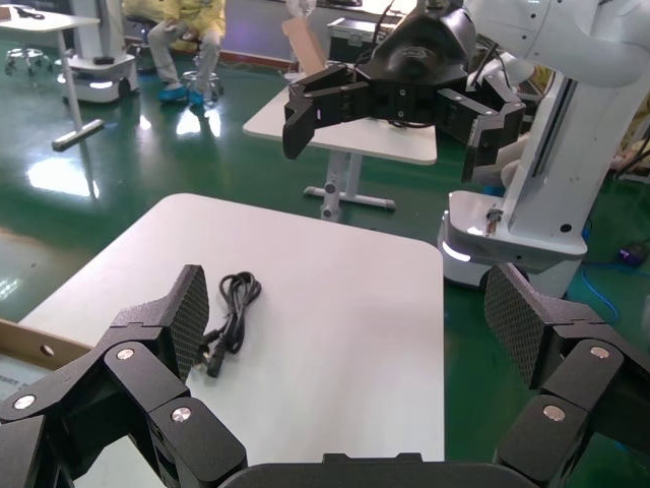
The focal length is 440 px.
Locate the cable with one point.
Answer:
(231, 310)

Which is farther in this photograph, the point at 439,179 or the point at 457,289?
the point at 439,179

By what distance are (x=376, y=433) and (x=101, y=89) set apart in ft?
11.510

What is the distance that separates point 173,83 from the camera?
366.9 cm

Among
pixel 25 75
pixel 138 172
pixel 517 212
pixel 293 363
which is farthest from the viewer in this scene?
pixel 25 75

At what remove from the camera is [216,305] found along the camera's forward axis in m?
0.681

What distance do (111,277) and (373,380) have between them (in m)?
0.448

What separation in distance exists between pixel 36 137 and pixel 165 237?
8.491ft

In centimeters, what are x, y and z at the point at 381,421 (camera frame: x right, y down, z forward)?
(6.9, 21.9, 54.4)

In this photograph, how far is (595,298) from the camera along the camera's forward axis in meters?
2.125

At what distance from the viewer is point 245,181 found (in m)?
2.603

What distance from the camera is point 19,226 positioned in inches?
79.07

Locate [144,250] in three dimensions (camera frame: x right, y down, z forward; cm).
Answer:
(-32.0, 1.2, 77.6)

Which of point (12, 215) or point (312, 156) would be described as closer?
point (12, 215)

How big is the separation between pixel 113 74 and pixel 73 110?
716mm

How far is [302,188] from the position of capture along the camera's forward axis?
2.610 metres

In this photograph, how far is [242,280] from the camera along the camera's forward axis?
2.377ft

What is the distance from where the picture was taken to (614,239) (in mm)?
2610
